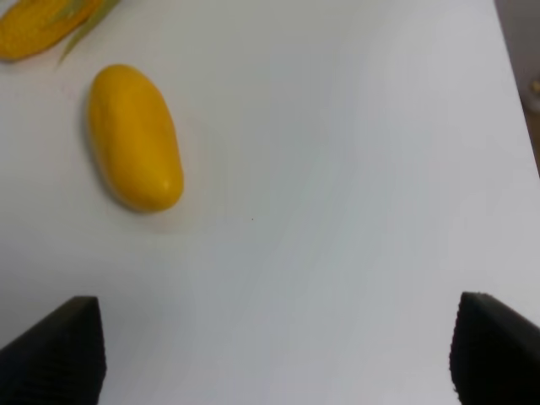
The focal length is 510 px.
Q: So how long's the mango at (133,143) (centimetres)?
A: Approximately 10.7 centimeters
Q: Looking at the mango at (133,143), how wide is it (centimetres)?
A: Approximately 5.6 centimeters
